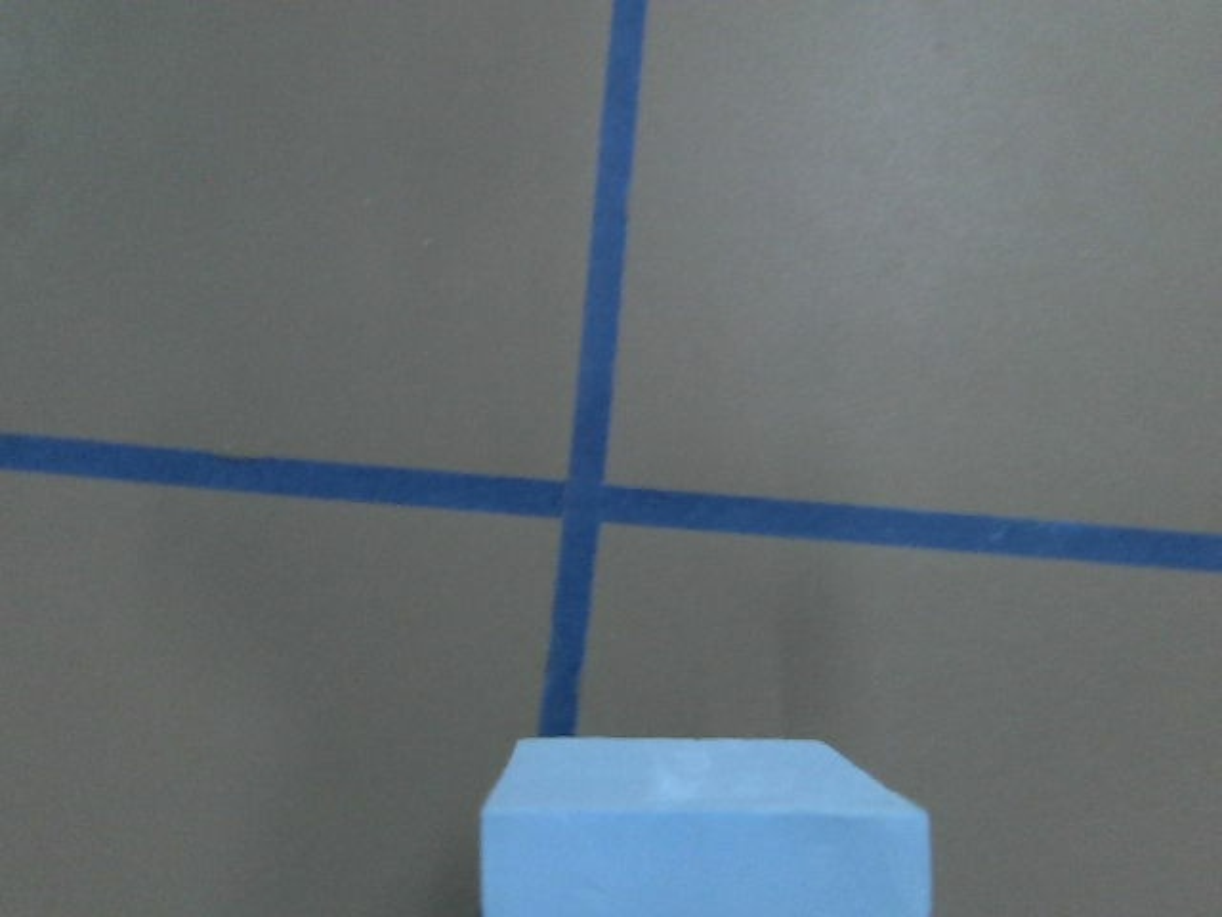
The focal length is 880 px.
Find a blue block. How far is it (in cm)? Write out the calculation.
Location: (600, 826)
Endpoints: (482, 827), (927, 827)
Apparent size = 927 - 482 = 445 px
Physical size: about 6.6 cm
Depth = focal length * physical size / apparent size = 880 * 6.6 / 445 = 13.1 cm
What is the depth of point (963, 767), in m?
0.220
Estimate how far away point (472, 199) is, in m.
0.247
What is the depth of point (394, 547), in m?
0.232
